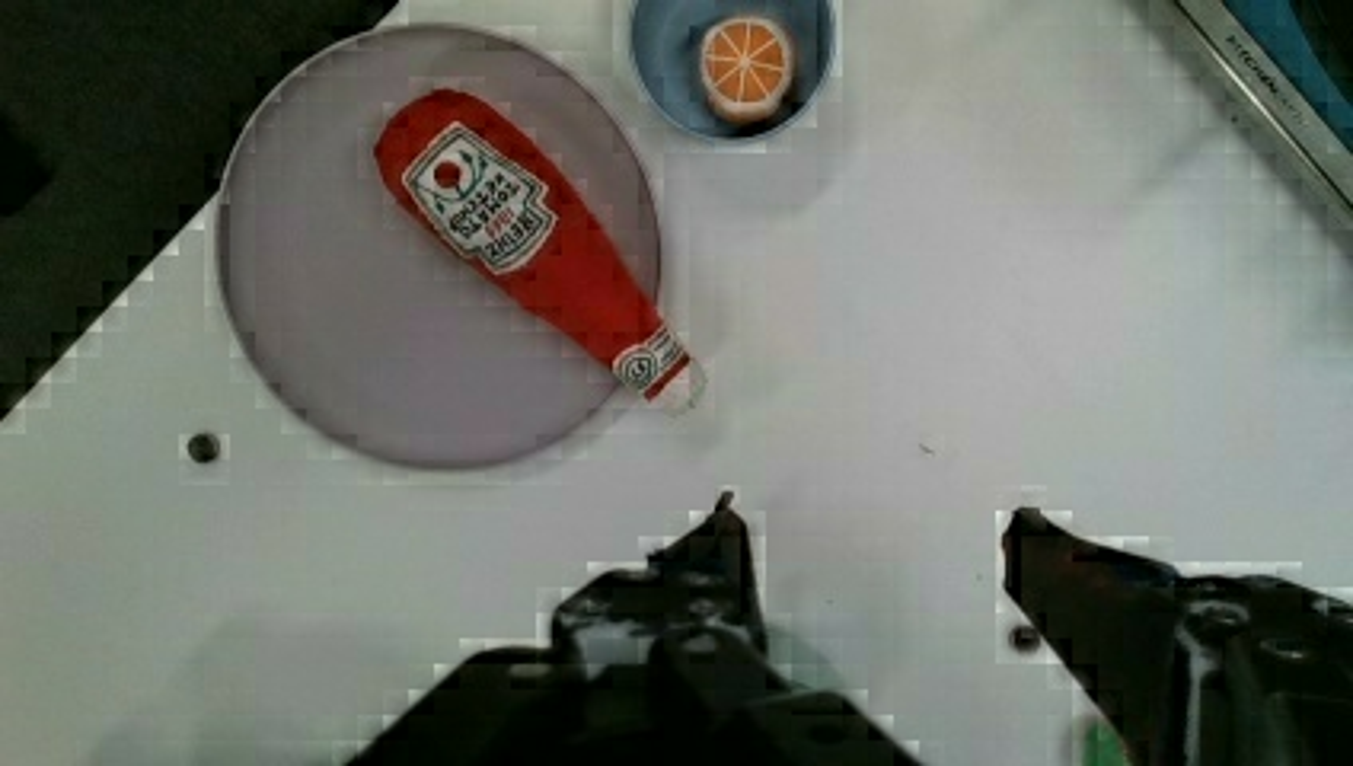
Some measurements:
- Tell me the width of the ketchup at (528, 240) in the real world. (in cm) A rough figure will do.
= 6
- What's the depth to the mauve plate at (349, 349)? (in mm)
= 531
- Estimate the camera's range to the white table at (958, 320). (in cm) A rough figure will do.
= 56
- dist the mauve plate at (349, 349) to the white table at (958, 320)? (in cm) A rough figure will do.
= 34
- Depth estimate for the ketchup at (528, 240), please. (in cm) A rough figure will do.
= 51
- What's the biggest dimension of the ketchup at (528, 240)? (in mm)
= 214
